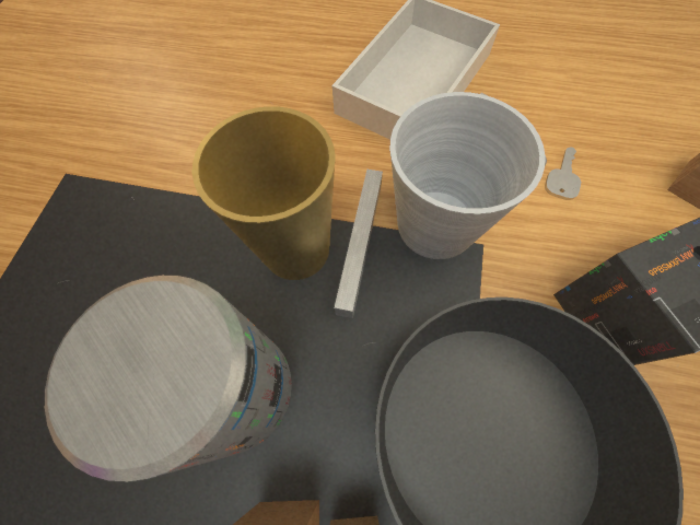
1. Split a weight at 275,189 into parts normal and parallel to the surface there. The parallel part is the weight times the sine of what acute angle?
About 84°
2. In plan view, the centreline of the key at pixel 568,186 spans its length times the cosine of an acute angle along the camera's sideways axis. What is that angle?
About 67°
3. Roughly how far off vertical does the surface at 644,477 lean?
About 5°
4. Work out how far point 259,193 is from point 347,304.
About 9.2cm
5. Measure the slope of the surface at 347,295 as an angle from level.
About 0°
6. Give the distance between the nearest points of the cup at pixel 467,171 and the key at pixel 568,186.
About 6.5cm
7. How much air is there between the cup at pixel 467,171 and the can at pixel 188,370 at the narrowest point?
About 10.4cm
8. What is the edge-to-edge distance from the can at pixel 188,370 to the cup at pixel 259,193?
About 3.2cm
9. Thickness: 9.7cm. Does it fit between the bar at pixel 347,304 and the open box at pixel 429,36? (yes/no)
No
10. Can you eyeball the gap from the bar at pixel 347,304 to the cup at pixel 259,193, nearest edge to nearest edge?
About 1.4cm
